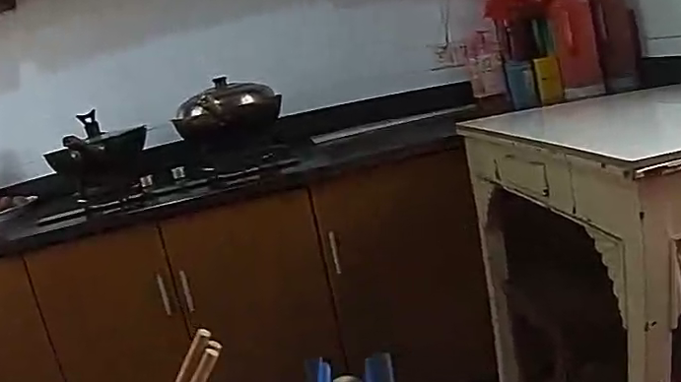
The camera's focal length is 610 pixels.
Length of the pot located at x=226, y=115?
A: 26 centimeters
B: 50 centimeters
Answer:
A: 26 centimeters
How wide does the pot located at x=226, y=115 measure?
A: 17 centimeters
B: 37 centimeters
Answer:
A: 17 centimeters
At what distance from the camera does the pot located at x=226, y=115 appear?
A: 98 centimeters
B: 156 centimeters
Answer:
B: 156 centimeters
